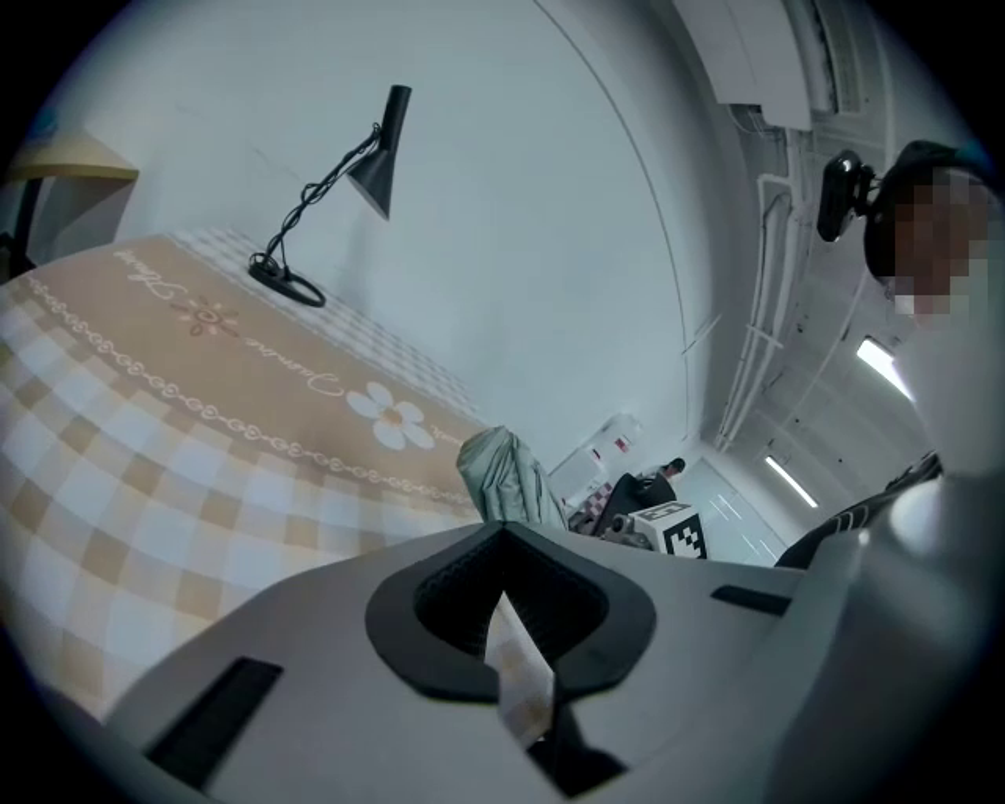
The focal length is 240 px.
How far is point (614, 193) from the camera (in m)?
0.825
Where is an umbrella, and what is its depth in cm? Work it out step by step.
Location: (503, 476)
Edge pixels: (475, 503), (542, 470)
Span in pixels = √((542 − 475)² + (503 − 470)²) = 75 px
Physical span ≈ 6.7 cm
Depth = focal length × physical span ÷ span in pixels = 240 × 6.7 ÷ 75 = 21.4 cm
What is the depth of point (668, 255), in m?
1.134
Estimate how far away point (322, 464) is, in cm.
23.3
